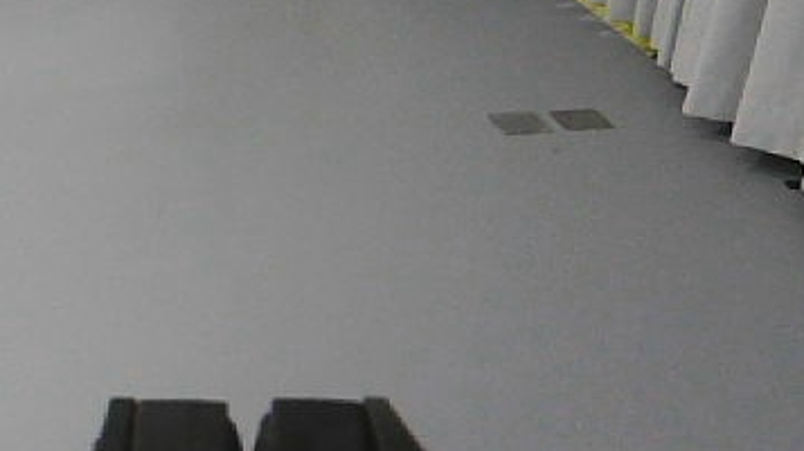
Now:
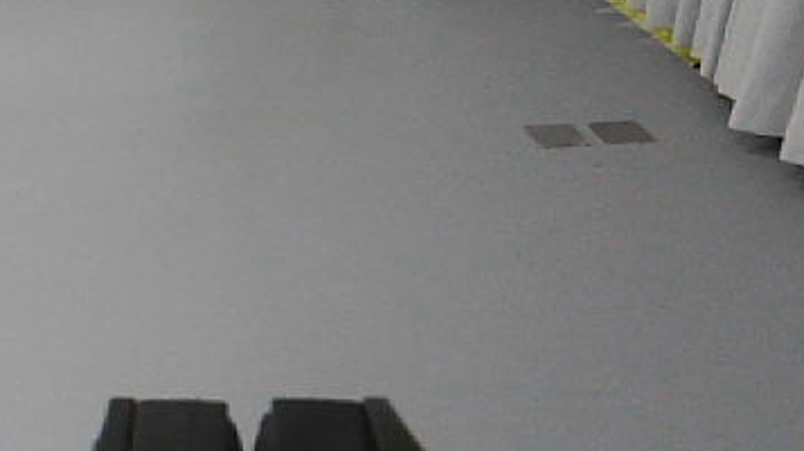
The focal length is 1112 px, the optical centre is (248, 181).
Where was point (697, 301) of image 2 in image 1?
[648, 276]
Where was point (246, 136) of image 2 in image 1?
[220, 126]
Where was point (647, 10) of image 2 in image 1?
[607, 3]
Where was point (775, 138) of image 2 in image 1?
[726, 123]
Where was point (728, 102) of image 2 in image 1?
[682, 89]
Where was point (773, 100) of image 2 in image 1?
[725, 85]
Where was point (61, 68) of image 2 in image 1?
[40, 63]
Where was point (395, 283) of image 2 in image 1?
[361, 262]
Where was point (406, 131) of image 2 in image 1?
[374, 121]
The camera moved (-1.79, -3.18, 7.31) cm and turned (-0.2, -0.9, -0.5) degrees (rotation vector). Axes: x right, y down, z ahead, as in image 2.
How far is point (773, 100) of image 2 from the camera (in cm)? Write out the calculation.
Match in image 1: (725, 85)
Lens distortion: small
Corrected for the turn = (725, 85) rotated by (0.2, 0.9, 0.5) degrees = (747, 85)
Disparity in x = 747 - 773 = -26 px
Pixels from centre = 747 - 248 = 499 px
Depth = (focal length × move right - pixels from centre × move ahead) / disparity = (1112 × (-1.79) - 499 × 7.31) / (-26) = (-1990.48 - 3647.69) / (-26) = -5638.17 / (-26) = 216.9 cm
